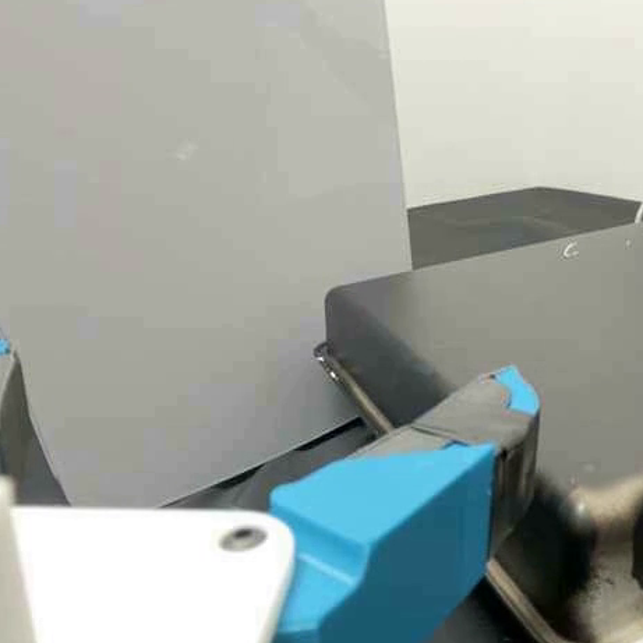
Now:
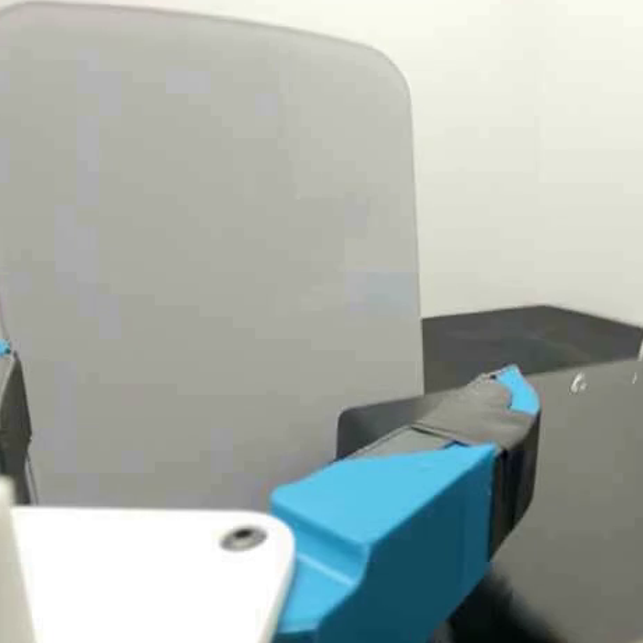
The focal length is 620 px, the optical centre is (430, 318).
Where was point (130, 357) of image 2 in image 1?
[98, 243]
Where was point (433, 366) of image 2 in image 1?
[425, 254]
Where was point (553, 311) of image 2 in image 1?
[547, 193]
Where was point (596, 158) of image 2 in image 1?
[588, 19]
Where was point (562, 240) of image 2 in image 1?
[554, 115]
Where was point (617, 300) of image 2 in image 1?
[611, 176]
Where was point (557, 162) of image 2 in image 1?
[546, 27]
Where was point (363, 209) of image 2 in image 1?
[332, 71]
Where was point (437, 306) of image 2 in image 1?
[426, 194]
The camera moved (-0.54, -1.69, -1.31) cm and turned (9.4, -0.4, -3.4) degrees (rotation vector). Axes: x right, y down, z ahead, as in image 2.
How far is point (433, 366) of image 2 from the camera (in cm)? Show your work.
Same point in image 1: (425, 254)
Lens distortion: small
Without the rotation = (425, 254) rotated by (-9.4, 0.4, 3.4) degrees = (430, 356)
Parallax in y = 356 − 366 = -10 px
Pixels from centre = 356 − 318 = 38 px
Depth = (focal length × move down − pixels from centre × move ahead) / parallax = (620 × (-1.69) − 38 × (-1.31)) / (-10) = (-1047.8 − (-49.78)) / (-10) = -998.02 / (-10) = 99.8 cm
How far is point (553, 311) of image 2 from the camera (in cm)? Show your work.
Same point in image 1: (547, 193)
Lens distortion: small
Without the rotation = (547, 193) rotated by (-9.4, 0.4, 3.4) degrees = (553, 303)
Parallax in y = 303 − 311 = -8 px, too small to triangulate
Depth by eye ≈ 139.1 cm
